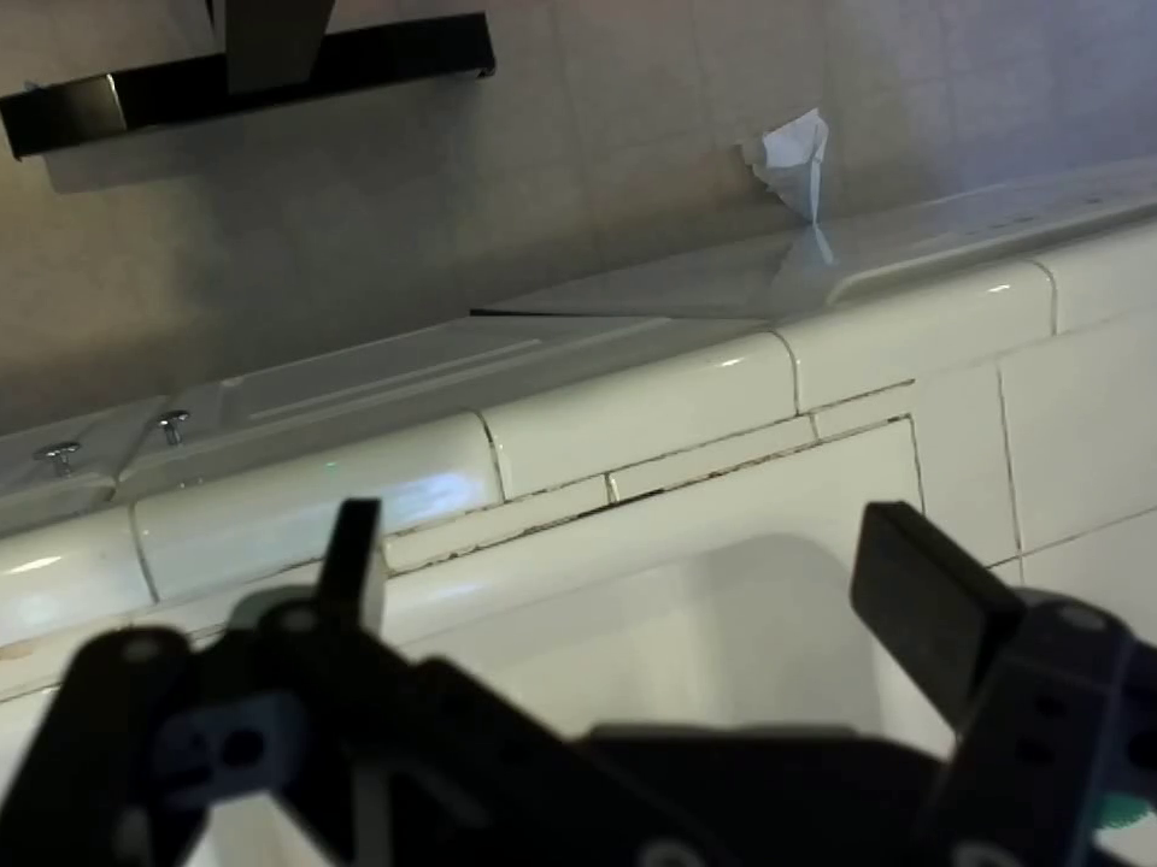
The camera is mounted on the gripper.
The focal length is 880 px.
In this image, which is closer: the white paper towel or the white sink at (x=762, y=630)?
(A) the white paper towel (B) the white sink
B
